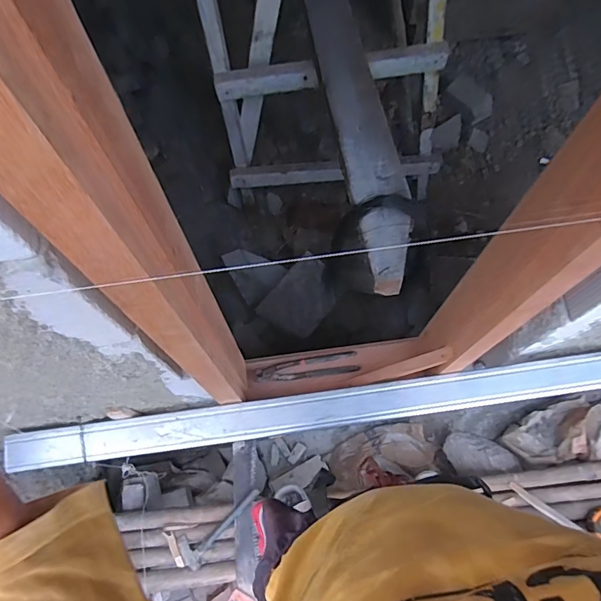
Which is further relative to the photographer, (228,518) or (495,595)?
(228,518)

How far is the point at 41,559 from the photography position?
0.26 metres

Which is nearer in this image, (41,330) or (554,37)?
(41,330)

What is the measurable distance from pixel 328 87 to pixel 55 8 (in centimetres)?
91.7

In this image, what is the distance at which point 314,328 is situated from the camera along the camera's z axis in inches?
60.35

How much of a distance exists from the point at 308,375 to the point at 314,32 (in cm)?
82.2

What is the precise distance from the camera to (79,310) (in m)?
0.45

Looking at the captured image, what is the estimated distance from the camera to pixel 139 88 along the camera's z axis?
181.0 centimetres

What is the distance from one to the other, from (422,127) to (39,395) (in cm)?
128.7

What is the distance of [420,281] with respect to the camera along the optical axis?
1.61m

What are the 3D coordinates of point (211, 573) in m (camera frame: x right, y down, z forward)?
(-0.241, 0.744, 1.138)

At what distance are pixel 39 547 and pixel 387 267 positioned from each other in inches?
26.88

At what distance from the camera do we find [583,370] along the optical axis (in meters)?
0.88

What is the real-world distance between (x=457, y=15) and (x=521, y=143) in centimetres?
57.0

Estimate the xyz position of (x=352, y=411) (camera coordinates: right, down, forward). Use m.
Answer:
(0.105, 0.226, 0.875)

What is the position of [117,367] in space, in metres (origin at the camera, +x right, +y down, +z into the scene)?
(-0.242, 0.094, 0.600)

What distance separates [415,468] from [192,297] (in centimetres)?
115.2

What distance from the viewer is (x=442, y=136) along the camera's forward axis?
1894 millimetres

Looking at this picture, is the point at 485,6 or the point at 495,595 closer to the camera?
the point at 495,595

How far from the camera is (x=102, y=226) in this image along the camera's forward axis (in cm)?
30.4

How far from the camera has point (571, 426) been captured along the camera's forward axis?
132.7cm

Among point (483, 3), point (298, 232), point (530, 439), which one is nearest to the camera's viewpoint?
point (530, 439)

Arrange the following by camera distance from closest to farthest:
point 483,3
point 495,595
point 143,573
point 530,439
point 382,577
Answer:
point 495,595
point 382,577
point 143,573
point 530,439
point 483,3
